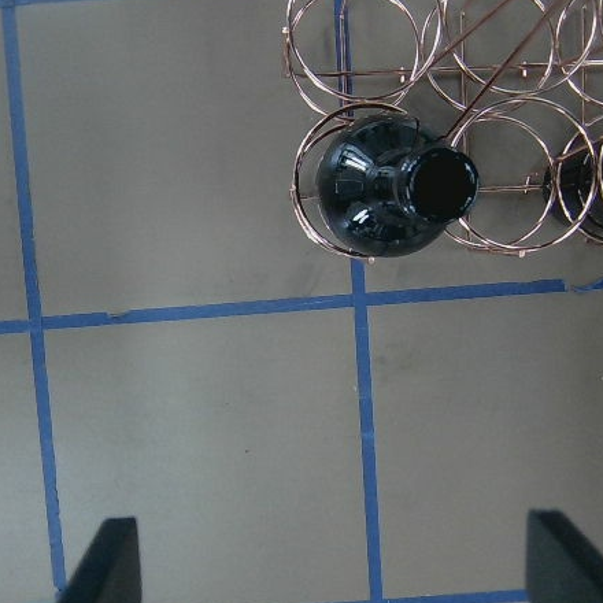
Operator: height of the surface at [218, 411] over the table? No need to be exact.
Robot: approx. 0 centimetres
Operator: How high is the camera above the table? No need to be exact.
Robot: approx. 48 centimetres
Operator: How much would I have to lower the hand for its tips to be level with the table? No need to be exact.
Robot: approx. 32 centimetres
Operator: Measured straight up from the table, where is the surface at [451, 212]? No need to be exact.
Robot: approx. 25 centimetres
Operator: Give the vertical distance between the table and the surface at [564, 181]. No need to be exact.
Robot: approx. 5 centimetres
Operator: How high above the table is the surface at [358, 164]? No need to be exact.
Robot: approx. 18 centimetres
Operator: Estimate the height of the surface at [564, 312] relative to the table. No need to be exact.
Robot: approx. 0 centimetres
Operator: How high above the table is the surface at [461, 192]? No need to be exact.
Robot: approx. 25 centimetres
